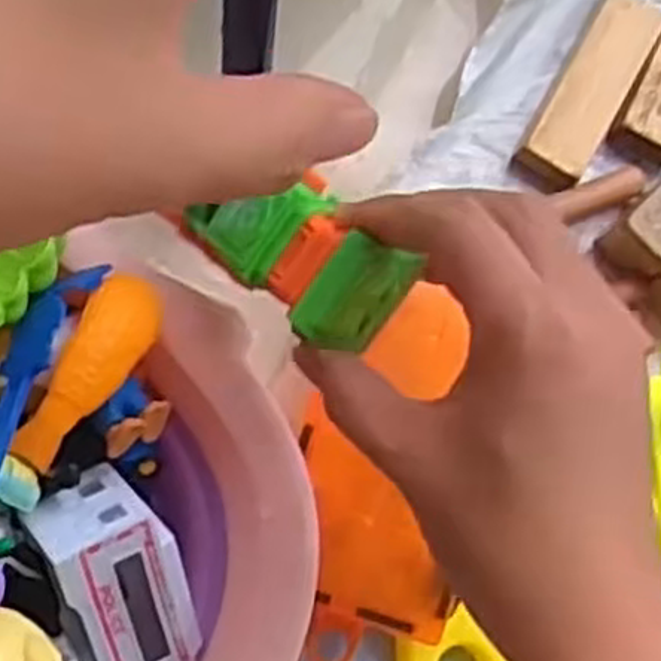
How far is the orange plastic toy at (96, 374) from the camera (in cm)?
34.2
